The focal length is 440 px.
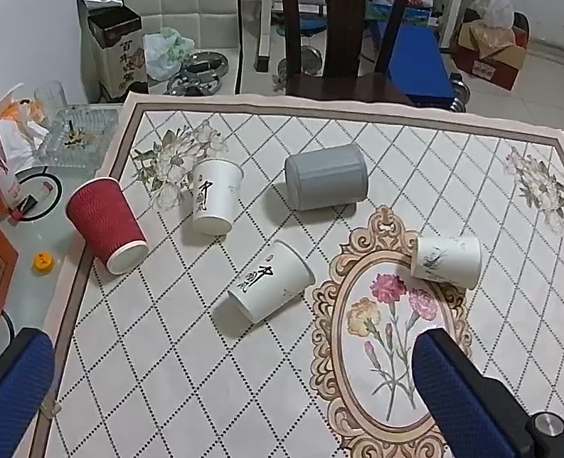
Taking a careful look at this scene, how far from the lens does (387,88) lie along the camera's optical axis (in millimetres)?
1359

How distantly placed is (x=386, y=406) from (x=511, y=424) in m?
0.44

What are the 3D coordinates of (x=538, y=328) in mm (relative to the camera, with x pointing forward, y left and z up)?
(541, -371, -145)

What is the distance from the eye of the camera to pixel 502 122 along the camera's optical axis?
2.580 ft

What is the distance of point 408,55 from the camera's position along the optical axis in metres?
1.75

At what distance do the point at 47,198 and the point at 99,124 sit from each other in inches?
6.60

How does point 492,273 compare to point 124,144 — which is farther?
point 124,144

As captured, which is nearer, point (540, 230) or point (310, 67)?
point (540, 230)

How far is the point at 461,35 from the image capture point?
2010 millimetres

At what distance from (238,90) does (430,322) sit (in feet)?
3.15

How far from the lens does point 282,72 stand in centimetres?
196.3

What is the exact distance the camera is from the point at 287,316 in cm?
53.7

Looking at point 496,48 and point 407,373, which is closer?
point 407,373

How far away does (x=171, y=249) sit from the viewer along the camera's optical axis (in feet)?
1.91

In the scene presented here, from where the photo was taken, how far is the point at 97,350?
48.9 centimetres

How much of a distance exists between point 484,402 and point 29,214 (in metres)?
0.68

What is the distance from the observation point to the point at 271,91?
6.137ft

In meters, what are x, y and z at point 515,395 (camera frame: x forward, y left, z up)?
(0.484, -0.311, -0.219)

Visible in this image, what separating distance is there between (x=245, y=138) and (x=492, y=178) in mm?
434

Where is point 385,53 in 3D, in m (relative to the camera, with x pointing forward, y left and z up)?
(1.333, -0.352, 0.569)

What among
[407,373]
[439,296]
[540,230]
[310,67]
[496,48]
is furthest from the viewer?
[496,48]

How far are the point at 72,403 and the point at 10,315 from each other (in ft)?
0.53

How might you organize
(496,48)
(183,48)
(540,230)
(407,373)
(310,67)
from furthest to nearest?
(496,48) > (310,67) > (183,48) > (540,230) > (407,373)
